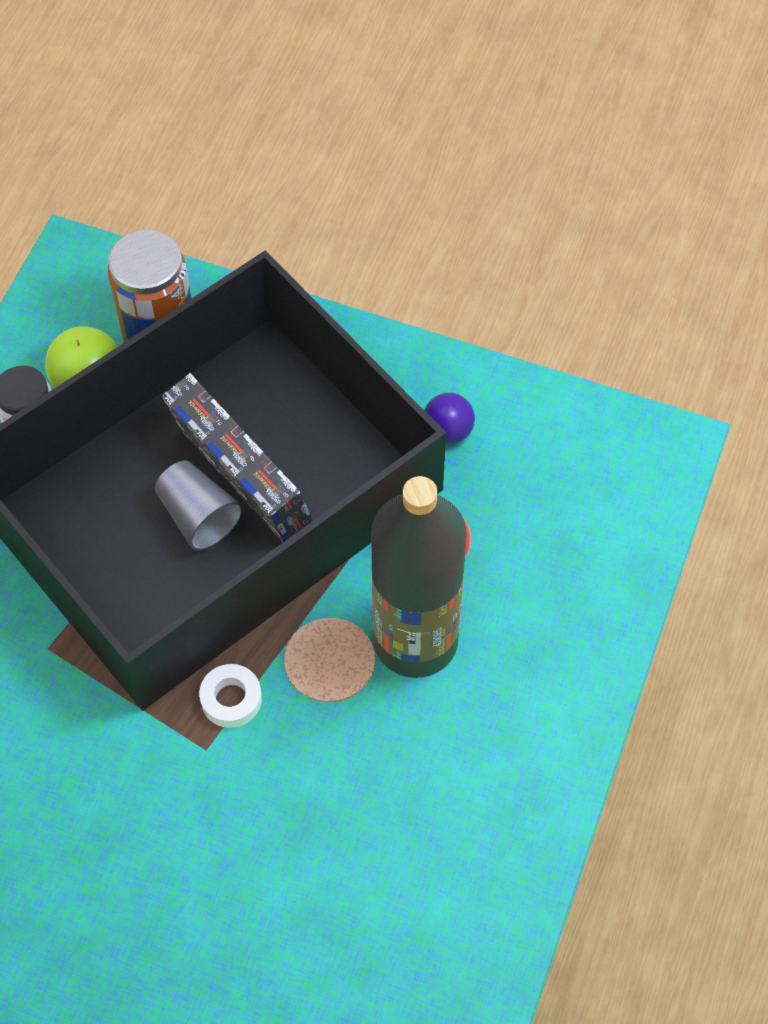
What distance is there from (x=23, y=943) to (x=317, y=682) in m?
0.381

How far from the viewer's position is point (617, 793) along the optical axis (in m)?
2.668

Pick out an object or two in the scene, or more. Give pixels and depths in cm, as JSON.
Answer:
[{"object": "bottle", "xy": [417, 580], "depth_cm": 162.5}]

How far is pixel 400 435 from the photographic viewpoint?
191.1 cm

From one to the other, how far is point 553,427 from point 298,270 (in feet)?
4.123

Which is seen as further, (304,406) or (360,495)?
(304,406)

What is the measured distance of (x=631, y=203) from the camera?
319.6 cm

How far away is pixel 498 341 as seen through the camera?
3056 millimetres

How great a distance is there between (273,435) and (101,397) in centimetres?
19.1

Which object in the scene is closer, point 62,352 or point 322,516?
point 322,516

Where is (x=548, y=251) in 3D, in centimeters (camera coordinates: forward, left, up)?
(314.6, -29.0, 45.9)

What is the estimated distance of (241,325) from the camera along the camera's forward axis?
1995mm

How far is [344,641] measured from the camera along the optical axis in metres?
1.836

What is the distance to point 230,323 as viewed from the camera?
1.977m

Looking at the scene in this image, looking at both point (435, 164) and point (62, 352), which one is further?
point (435, 164)

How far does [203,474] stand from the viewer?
6.154 feet

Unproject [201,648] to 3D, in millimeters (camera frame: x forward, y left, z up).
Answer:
(1792, 183, -137)

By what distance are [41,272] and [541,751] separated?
0.807 m
